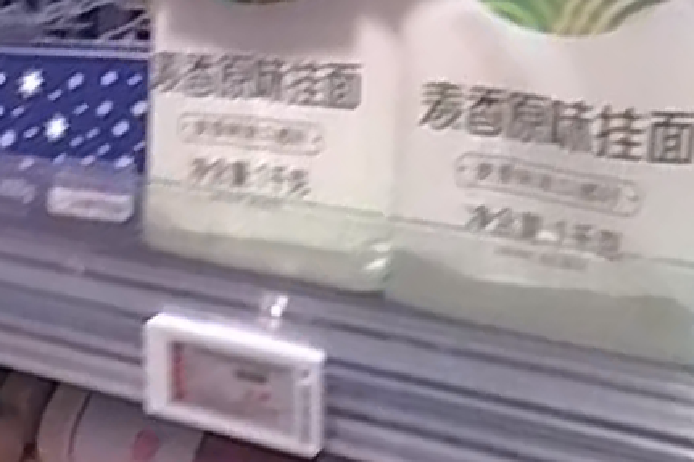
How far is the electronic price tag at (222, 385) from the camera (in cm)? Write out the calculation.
Opposite edges: (142, 355), (325, 406)
True span: about 6.7 cm
Apparent span = sqrt((325 - 142)^2 + (406 - 355)^2) = 190 px
Focal length: about 1090 px
Depth = focal length * true span / apparent span = 1090 * 6.7 / 190 = 38.4 cm
